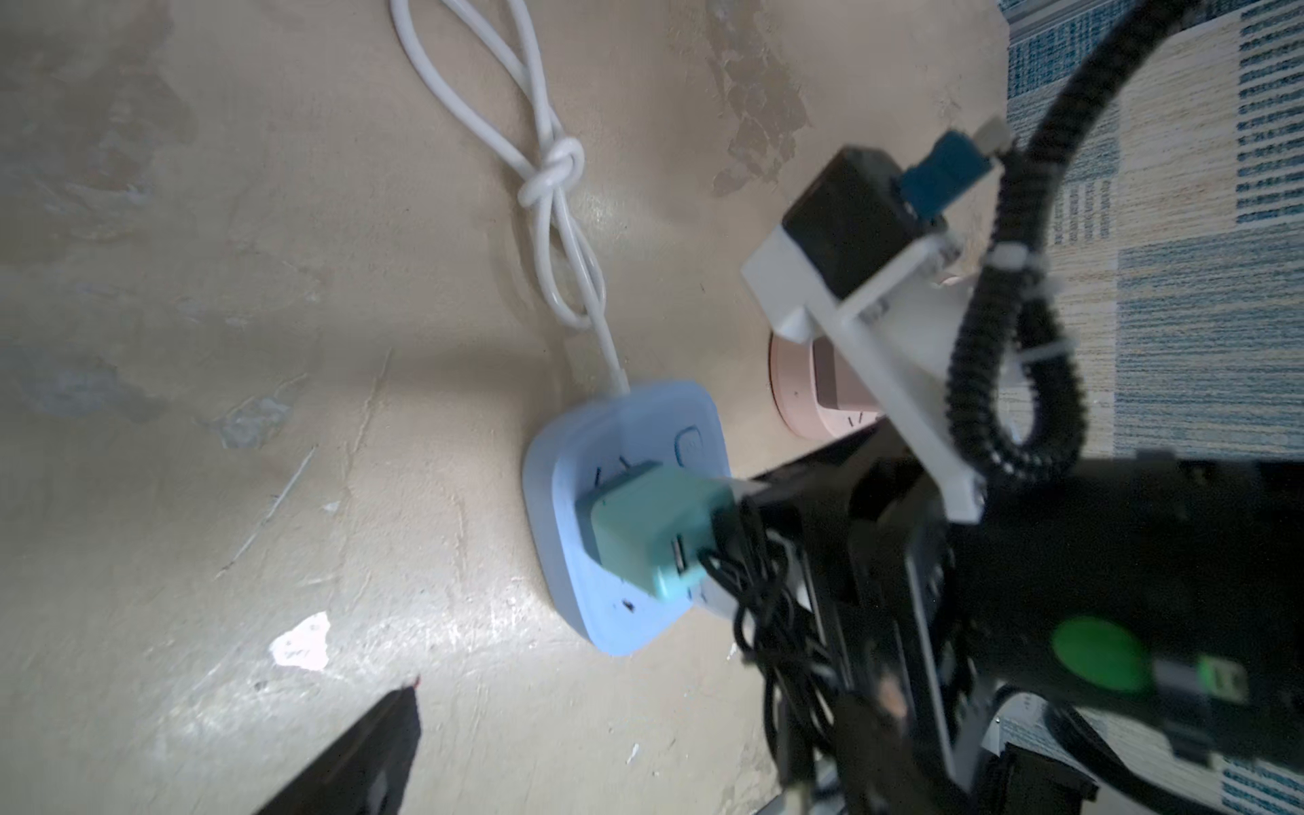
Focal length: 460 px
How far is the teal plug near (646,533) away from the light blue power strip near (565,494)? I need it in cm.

3.9

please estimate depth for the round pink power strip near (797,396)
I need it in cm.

29.5

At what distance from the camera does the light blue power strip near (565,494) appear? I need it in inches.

7.0

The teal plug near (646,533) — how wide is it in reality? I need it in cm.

4.7

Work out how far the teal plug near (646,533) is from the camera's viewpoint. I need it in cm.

15.5

